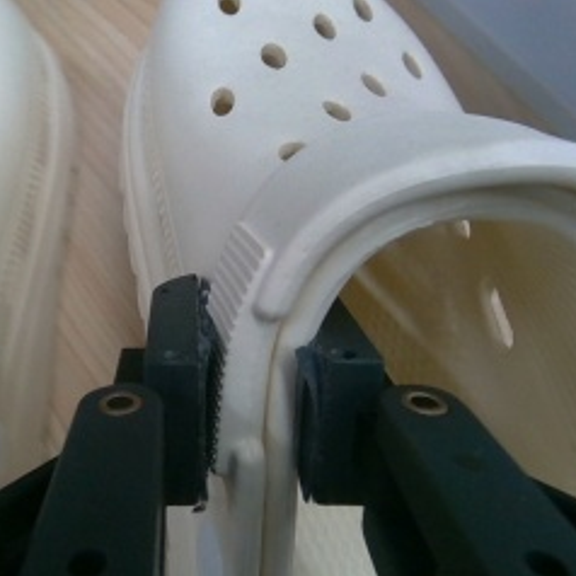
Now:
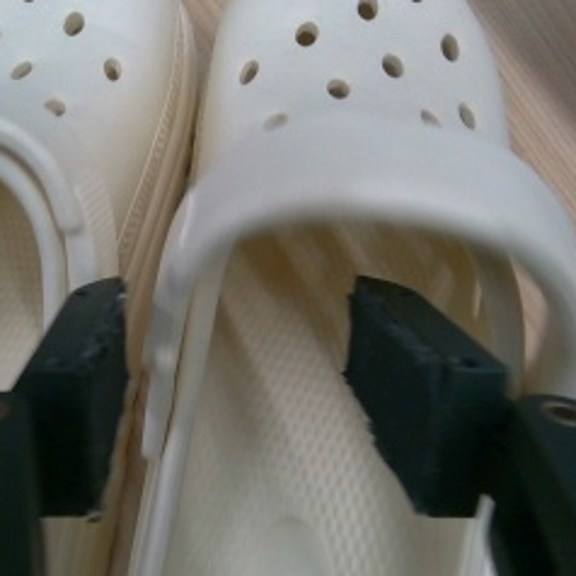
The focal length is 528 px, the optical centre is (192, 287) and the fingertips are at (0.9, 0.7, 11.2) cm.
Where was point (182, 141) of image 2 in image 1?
[63, 176]
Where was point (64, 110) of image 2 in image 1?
out of view
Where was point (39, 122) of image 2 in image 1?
out of view
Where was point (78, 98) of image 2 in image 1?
out of view
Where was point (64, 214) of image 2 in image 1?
out of view
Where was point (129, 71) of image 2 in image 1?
out of view
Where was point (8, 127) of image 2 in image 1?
out of view
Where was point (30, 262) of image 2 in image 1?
out of view
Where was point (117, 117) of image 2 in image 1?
out of view
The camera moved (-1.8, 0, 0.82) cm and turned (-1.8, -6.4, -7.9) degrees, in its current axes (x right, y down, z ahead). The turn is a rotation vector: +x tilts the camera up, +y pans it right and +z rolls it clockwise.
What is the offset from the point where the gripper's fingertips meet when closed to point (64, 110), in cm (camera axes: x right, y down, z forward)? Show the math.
In image 1: out of view, so can't triangulate
Estimated depth ≈ 14.0 cm
Right of the camera = (x - centre x) * depth / focal length = (64 - 192) * 14.0 / 528 = -3.4 cm
Down from the camera = (y - centre y) * depth / focal length = (110 - 287) * 14.0 / 528 = -4.7 cm
From the fingertips = (right, down, depth) - fingertips = (-3.4, -4.7, 14.0) - (0.9, 0.7, 11.2) = (-4.3, -5.4, 2.8) cm
Would closing now pinch that exact spot? no
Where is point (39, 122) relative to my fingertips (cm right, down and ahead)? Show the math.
In image 1: out of view, so can't triangulate
Estimated depth ≈ 11.3 cm
Right of the camera = (x - centre x) * depth / focal length = (39 - 192) * 11.3 / 528 = -3.3 cm
Down from the camera = (y - centre y) * depth / focal length = (122 - 287) * 11.3 / 528 = -3.5 cm
From the fingertips = (right, down, depth) - fingertips = (-3.3, -3.5, 11.3) - (0.9, 0.7, 11.2) = (-4.2, -4.2, 0.1) cm
Would closing now pinch that exact spot? no
